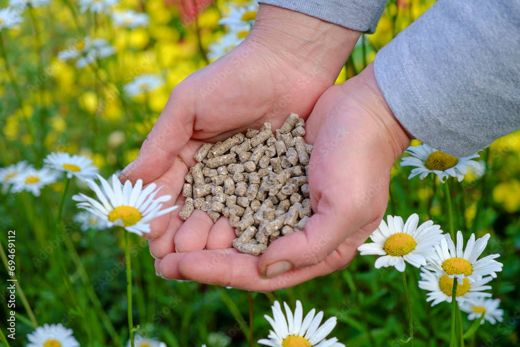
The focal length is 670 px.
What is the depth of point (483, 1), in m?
0.362
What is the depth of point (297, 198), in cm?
40.8
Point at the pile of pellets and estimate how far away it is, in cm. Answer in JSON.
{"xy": [254, 184], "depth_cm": 43.5}
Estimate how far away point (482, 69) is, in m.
0.360
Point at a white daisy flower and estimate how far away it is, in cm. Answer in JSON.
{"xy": [124, 204], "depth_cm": 35.4}
